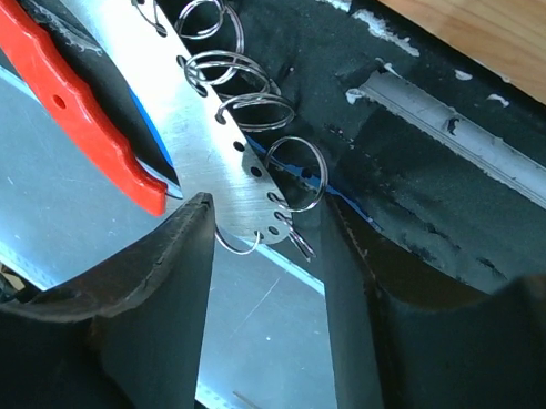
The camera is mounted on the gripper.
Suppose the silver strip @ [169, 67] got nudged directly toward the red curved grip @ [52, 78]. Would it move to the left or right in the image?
left
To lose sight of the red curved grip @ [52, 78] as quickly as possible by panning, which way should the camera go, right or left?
right
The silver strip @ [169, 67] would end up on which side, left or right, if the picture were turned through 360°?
left
